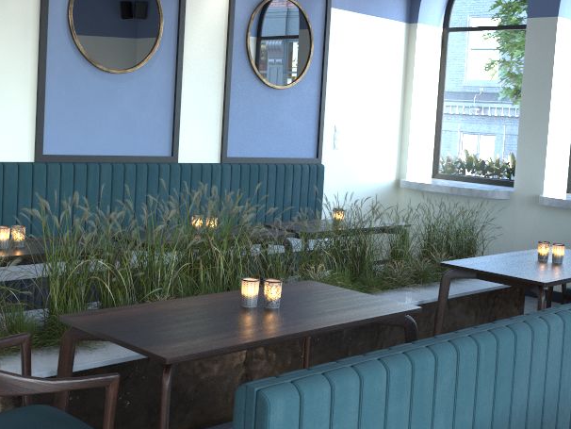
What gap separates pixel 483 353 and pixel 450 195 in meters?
6.30

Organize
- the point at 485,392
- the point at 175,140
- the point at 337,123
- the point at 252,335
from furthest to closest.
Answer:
1. the point at 337,123
2. the point at 175,140
3. the point at 252,335
4. the point at 485,392

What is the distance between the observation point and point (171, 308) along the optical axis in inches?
138

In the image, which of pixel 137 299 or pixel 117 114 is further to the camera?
pixel 117 114

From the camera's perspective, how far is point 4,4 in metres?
5.75

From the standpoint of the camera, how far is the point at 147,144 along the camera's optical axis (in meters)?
6.75

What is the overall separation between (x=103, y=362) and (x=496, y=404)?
1785 millimetres

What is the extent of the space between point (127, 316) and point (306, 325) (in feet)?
2.33

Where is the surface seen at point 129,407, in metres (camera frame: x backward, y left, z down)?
(-3.86, 0.71, 0.88)

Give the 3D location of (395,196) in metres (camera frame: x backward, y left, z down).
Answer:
(-9.19, -1.21, -0.20)

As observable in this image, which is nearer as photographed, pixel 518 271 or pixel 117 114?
pixel 518 271

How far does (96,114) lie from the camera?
638 centimetres

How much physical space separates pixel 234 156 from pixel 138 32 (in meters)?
1.46

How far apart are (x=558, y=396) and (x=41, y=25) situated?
177 inches

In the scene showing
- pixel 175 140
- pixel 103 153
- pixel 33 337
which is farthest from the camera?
pixel 175 140

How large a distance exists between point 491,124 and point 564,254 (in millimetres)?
3360

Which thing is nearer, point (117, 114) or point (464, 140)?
point (117, 114)

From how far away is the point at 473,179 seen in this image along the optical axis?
907 cm

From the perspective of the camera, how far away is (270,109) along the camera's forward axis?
768 cm

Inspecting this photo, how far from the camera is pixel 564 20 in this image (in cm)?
789

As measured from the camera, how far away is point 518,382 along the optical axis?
8.93ft

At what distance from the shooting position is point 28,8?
5.88m

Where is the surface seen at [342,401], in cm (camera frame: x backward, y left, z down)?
(-209, -14, 46)
